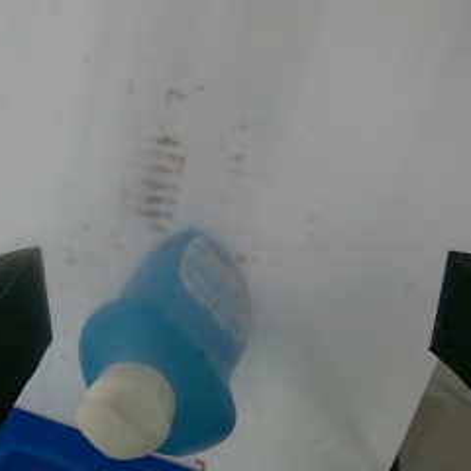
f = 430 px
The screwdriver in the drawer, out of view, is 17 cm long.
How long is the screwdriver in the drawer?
It is 17 cm long.
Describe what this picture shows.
A blue bottle with a white cap lies on a white surface with brown marks, between two dark gripper fingers.
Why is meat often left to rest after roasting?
Resting helps the meat hold on to its juices when it is cut.
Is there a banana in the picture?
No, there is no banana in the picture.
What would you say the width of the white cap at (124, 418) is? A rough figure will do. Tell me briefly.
Looks like 3 centimetres.
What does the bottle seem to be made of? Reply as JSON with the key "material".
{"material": "plastic"}
